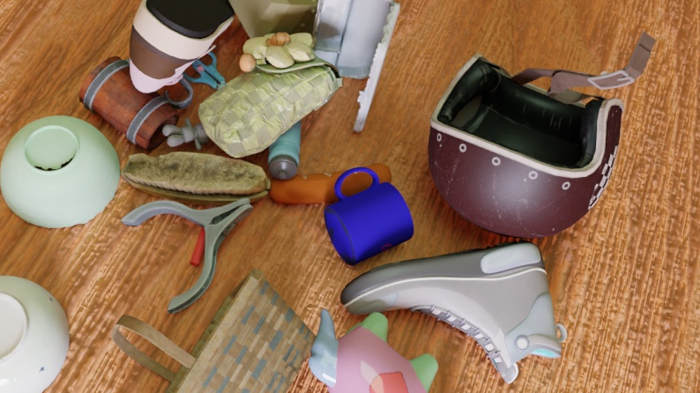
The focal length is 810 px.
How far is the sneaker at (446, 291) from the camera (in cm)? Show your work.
Edge pixels: (343, 305), (546, 272)
Real size parallel to the image plane ≈ 24.5 cm
Size in pixels = √((546 − 343)² + (305 − 272)²) = 206 px
Depth = focal length × real size ÷ size in pixels = 810 × 24.5 ÷ 206 = 96.3 cm
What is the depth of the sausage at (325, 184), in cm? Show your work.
Edge pixels: (268, 195), (391, 177)
Real size parallel to the image plane ≈ 16.1 cm
Size in pixels = √((391 − 268)² + (195 − 177)²) = 124 px
Depth = focal length × real size ÷ size in pixels = 810 × 16.1 ÷ 124 = 105.2 cm
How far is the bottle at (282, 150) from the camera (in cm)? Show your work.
Edge pixels: (294, 124), (291, 178)
Real size parallel to the image plane ≈ 7.1 cm
Size in pixels = √((294 − 291)² + (178 − 124)²) = 54 px
Depth = focal length × real size ÷ size in pixels = 810 × 7.1 ÷ 54 = 106.5 cm
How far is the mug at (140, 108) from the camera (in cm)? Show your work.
Edge pixels: (96, 67), (175, 123)
Real size parallel to the image plane ≈ 12.8 cm
Size in pixels = √((175 − 96)² + (123 − 67)²) = 97 px
Depth = focal length × real size ÷ size in pixels = 810 × 12.8 ÷ 97 = 106.9 cm
